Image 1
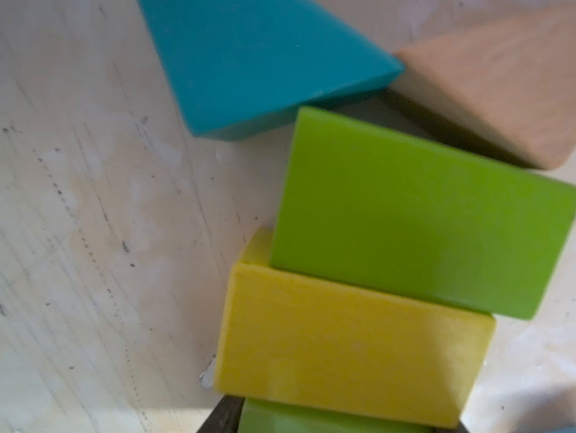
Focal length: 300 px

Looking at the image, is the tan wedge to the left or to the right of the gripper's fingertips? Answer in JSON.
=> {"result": "right"}
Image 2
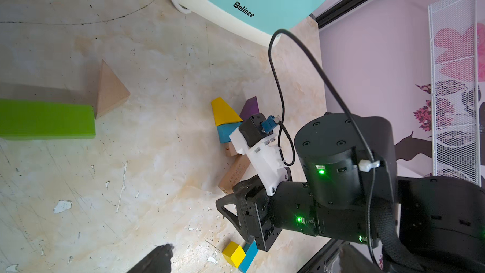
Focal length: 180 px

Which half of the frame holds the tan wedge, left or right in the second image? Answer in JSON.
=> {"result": "left"}
